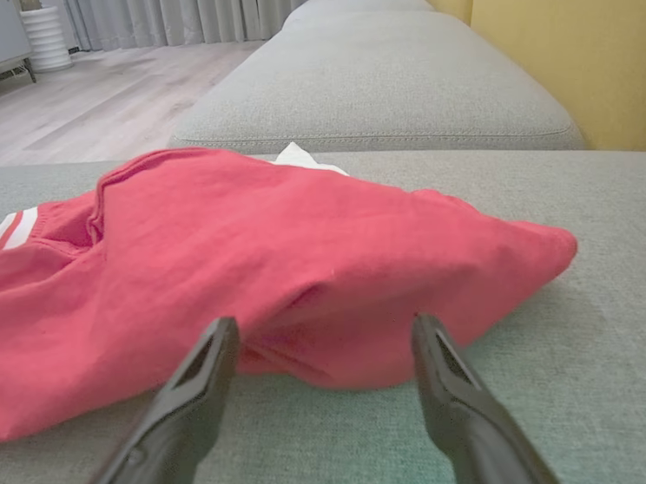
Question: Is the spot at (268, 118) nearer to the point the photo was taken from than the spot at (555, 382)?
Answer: No

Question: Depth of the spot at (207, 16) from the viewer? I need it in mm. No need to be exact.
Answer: Approximately 3381 mm

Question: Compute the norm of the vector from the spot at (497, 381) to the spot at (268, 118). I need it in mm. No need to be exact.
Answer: Approximately 479 mm

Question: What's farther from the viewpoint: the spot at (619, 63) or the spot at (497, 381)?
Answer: The spot at (619, 63)

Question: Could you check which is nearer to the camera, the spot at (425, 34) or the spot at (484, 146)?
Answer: The spot at (484, 146)

